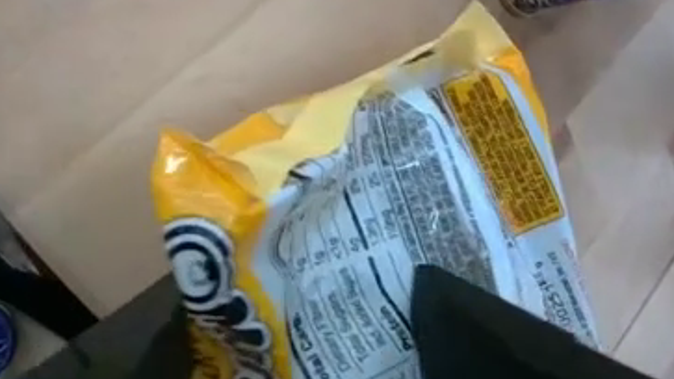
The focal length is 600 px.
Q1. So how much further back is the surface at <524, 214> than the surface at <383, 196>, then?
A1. Roughly 2.6 cm.

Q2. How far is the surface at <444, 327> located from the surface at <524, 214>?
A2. About 5.5 cm, straight-line.

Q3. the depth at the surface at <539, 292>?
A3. Its depth is about 14.0 cm.

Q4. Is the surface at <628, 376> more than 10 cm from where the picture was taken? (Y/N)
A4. N

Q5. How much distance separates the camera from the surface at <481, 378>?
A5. Its depth is about 8.4 cm.

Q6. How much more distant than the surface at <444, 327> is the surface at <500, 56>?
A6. Just about 4.6 cm.

